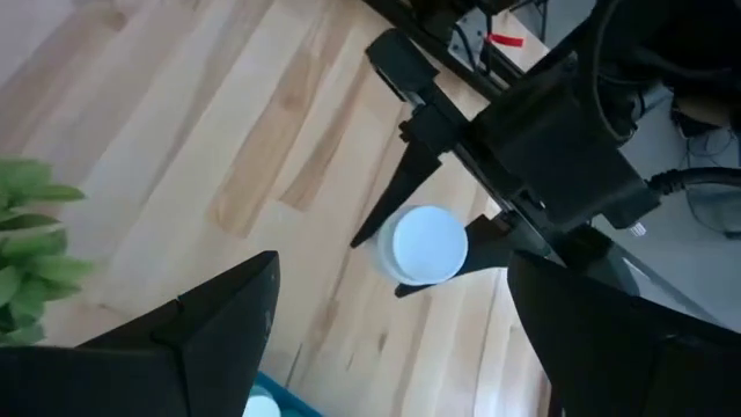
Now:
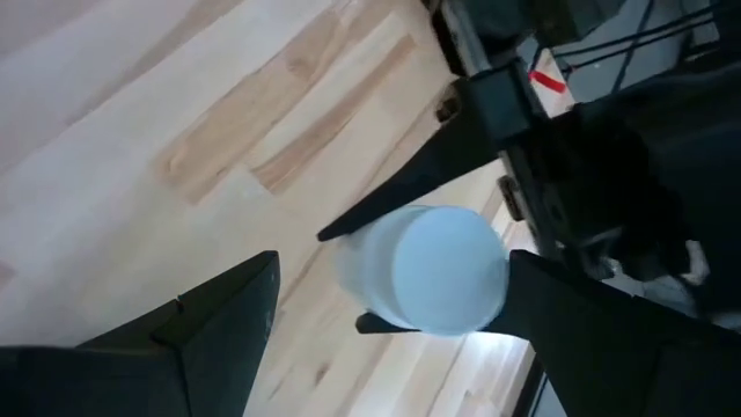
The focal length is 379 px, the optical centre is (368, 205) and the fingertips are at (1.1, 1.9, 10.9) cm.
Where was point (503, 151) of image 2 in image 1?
[451, 150]
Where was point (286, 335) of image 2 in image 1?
[344, 318]
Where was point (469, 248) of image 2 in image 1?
[440, 229]
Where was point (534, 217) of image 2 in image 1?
[488, 180]
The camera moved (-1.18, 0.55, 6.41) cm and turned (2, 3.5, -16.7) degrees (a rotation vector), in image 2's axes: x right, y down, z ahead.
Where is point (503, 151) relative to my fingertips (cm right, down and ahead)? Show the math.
In image 1: (451, 150)
Lens distortion: small
Corrected for the turn = (451, 150) rotated by (-2, -3.5, 16.7) degrees = (437, 186)
Parallax in x = 437 − 503 = -66 px
Pixels from centre = 437 − 368 = 69 px
Depth = (focal length × move right − pixels from centre × move ahead) ÷ parallax = (379 × (-1.18) − 69 × 6.41) ÷ (-66) = (-447.22 − 442.29) ÷ (-66) = -889.51 ÷ (-66) = 13.5 cm
Right of the camera = (x − centre x) × depth ÷ focal length = (503 − 368) × 13.5 ÷ 379 = 4.8 cm
Down from the camera = (y − centre y) × depth ÷ focal length = (151 − 205) × 13.5 ÷ 379 = -1.9 cm
From the fingertips = (right, down, depth) − fingertips = (4.8, -1.9, 13.5) − (1.1, 1.9, 10.9) = (3.7, -3.8, 2.6) cm
Between the fingers? no
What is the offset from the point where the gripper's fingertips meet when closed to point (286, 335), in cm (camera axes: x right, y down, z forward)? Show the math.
In image 1: (344, 318)
Lens distortion: small
Corrected for the turn = (344, 318) rotated by (-2, -3.5, 16.7) degrees = (286, 318)
Parallax in y = 318 − 335 = -17 px
Pixels from centre = 318 − 205 = 113 px
Depth = (focal length × move down − pixels from centre × move ahead) ÷ parallax = (379 × 0.55 − 113 × 6.41) ÷ (-17) = (208.45 − 724.33) ÷ (-17) = -515.88 ÷ (-17) = 30.3 cm
Right of the camera = (x − centre x) × depth ÷ focal length = (286 − 368) × 30.3 ÷ 379 = -6.6 cm
Down from the camera = (y − centre y) × depth ÷ focal length = (335 − 205) × 30.3 ÷ 379 = 10.4 cm
From the fingertips = (right, down, depth) − fingertips = (-6.6, 10.4, 30.3) − (1.1, 1.9, 10.9) = (-7.7, 8.5, 19.4) cm
Between the fingers? no
